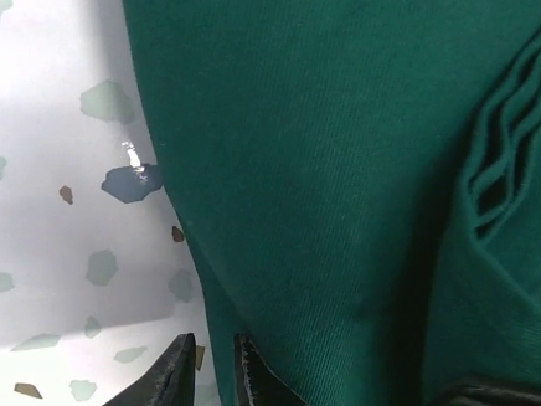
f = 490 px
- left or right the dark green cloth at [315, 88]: right
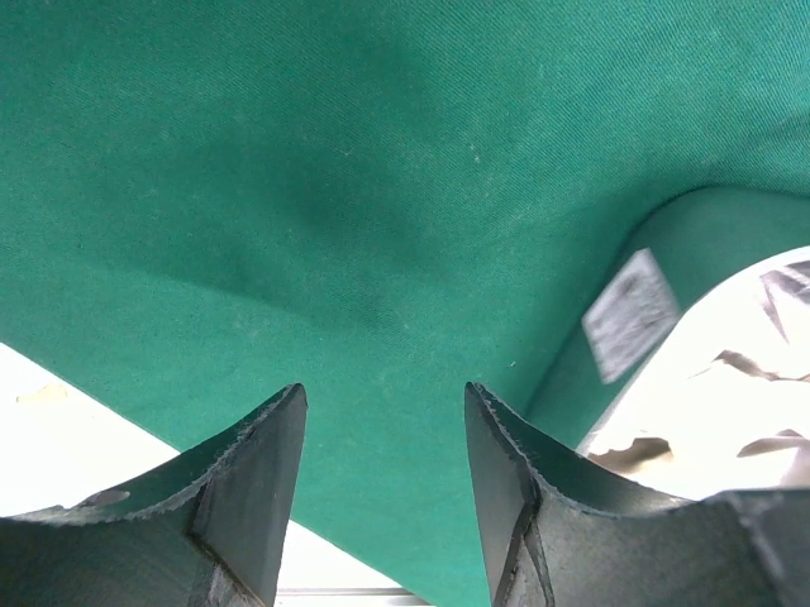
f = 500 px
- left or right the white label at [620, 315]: right
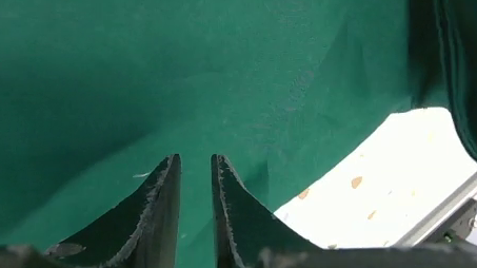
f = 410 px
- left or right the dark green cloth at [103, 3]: left
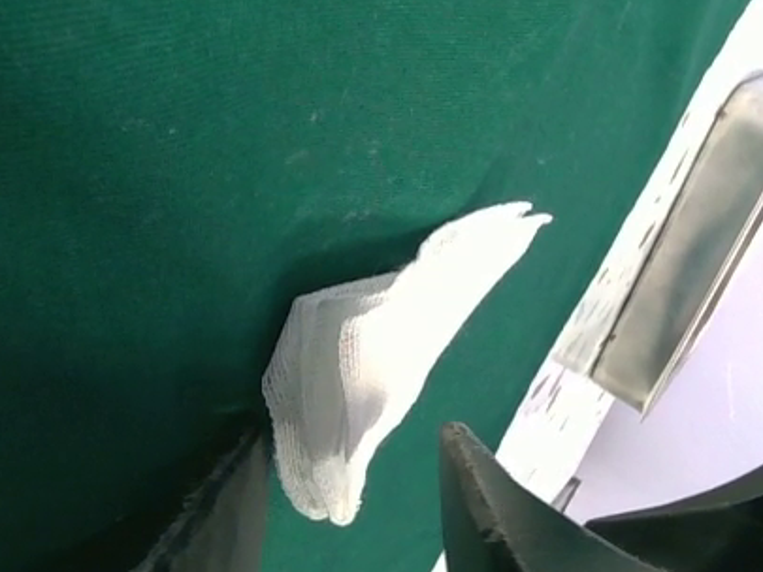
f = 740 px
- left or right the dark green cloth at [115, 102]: left
